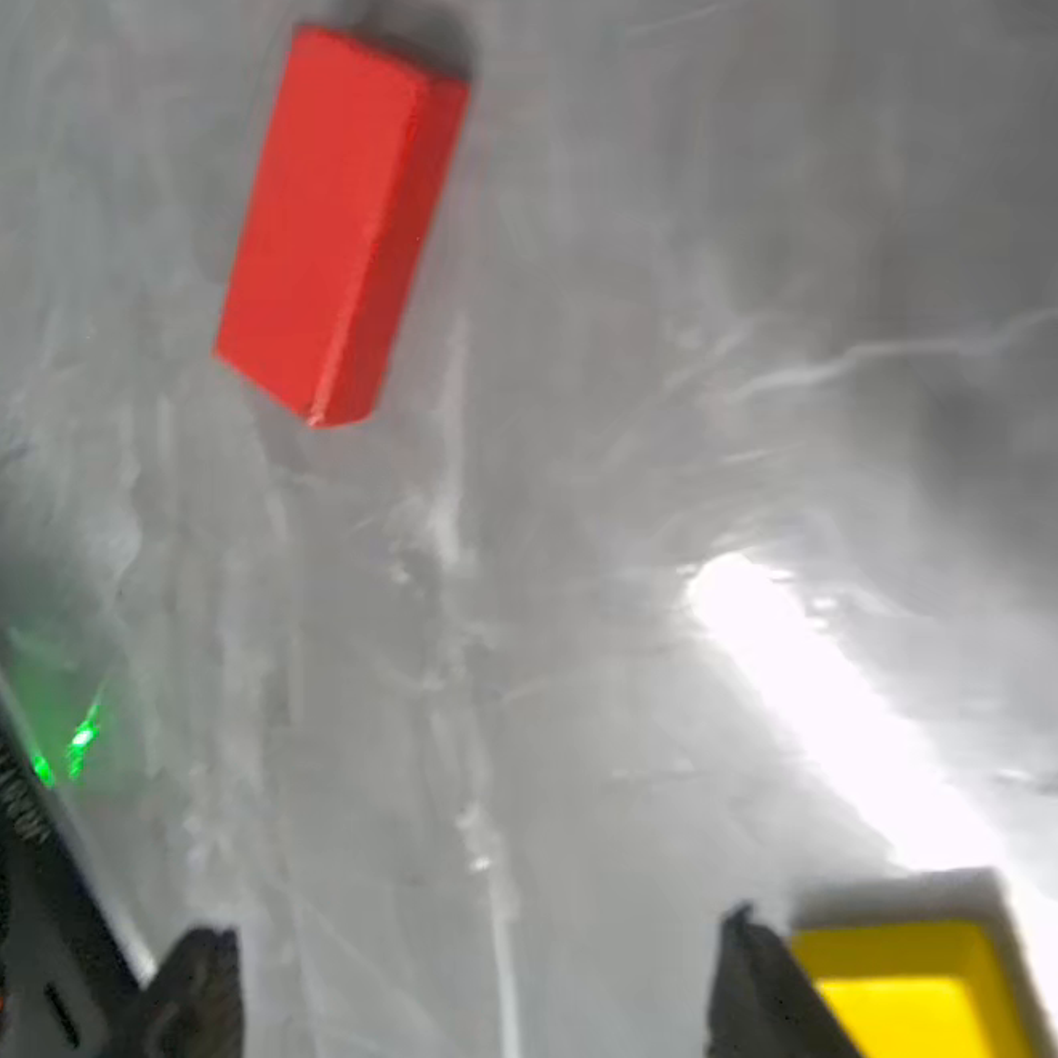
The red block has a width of 0.031 metres.
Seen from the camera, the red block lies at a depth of 0.173 metres.
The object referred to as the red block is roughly 0.057 metres long.
